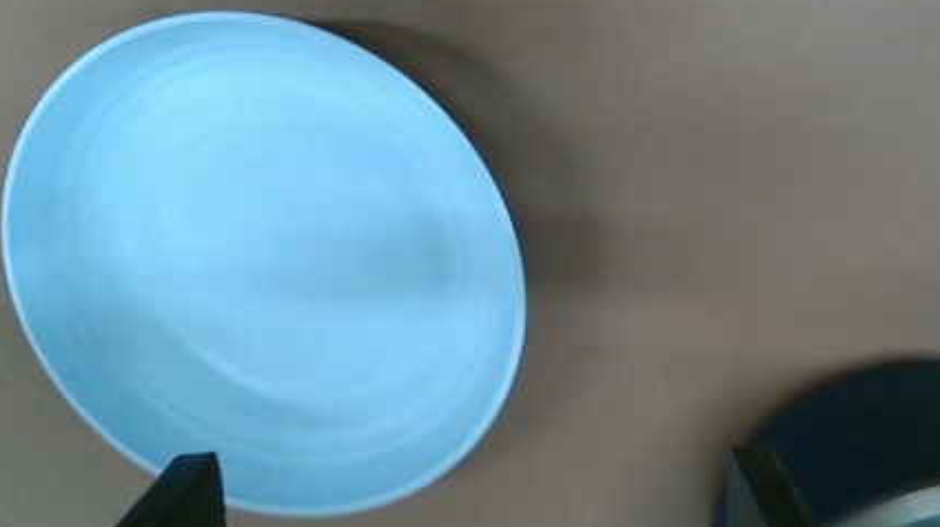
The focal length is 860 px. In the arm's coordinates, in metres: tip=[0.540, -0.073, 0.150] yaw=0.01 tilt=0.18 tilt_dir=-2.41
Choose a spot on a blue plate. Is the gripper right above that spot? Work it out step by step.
Blue plate: at (264, 262)
Where the gripper would land: (557, 218)
Error right in the image ~ -0.114 m
Error up in the image ~ -0.021 m
Image right, in the arm's axes = (cos(yaw), sin(yaw)) = (cos(0.01), sin(0.01)) = (1.000, 0.010)
Image up, in the arm's axes = (-sin(yaw), cos(yaw)) = (-0.010, 1.000)
Move = error right * image right + error up * image up = -0.114 * (1.000, 0.010) + (-0.021) * (-0.010, 1.000) = (-0.114, -0.022) m
New position = tip + move = (0.540, -0.073) + (-0.114, -0.022) = (0.426, -0.095) m
Length of the move = sqrt((-0.114)**2 + (-0.022)**2) = 0.116 m
Lined up (within 0.02 m)? 0.116 >= 0.02, so no
